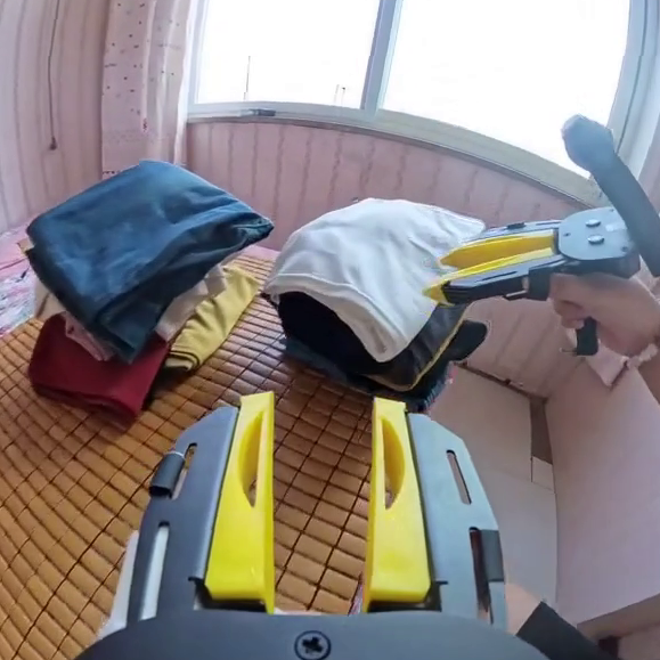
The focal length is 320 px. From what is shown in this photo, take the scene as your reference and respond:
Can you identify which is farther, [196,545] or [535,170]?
[535,170]

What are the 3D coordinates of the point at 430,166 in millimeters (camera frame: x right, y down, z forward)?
(460, -773, 1388)

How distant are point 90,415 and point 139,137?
1.77m

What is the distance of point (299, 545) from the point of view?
1.215 feet

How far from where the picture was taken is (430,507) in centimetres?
7.0

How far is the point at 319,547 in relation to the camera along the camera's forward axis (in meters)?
0.37

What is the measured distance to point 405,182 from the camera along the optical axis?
145.7 cm

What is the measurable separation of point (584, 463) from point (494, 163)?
1380 mm

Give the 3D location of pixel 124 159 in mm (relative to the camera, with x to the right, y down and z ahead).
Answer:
(-1218, -1103, 1611)

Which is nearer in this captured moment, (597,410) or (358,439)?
(358,439)

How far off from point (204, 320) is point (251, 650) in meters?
0.70

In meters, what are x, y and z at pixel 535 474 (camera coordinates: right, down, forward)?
(0.977, 0.633, 1.222)

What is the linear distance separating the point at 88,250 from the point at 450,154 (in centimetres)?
145.6

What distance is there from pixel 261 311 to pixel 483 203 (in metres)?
1.19

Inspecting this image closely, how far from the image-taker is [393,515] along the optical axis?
2.67 inches

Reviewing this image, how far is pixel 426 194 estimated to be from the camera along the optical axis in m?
1.45

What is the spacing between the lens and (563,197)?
1.21 metres

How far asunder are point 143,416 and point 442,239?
66.9 cm

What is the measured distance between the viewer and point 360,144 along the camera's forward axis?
1.43 meters

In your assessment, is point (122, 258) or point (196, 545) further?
point (122, 258)

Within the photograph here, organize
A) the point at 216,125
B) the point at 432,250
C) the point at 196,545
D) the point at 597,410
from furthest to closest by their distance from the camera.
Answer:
1. the point at 216,125
2. the point at 597,410
3. the point at 432,250
4. the point at 196,545

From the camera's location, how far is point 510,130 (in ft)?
4.02

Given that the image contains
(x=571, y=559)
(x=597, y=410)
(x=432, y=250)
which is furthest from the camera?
(x=597, y=410)
